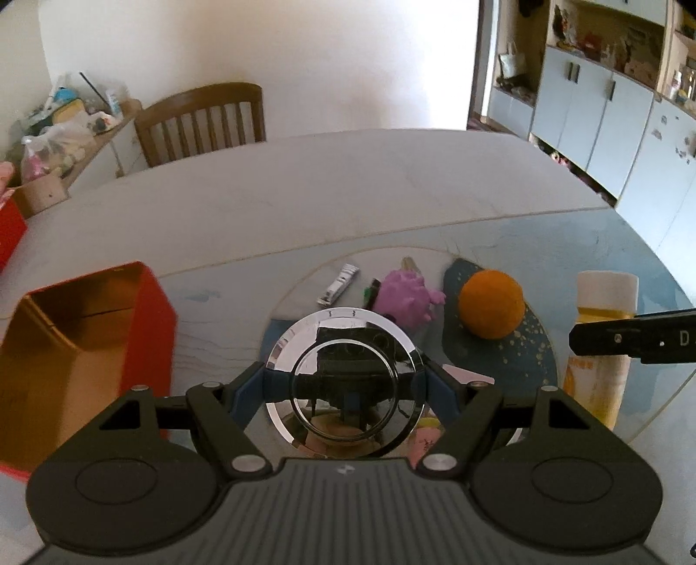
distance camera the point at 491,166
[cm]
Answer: 45.5
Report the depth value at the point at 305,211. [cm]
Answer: 37.1
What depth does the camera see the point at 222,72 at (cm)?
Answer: 87.3
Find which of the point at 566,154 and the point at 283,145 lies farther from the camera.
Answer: point at 566,154
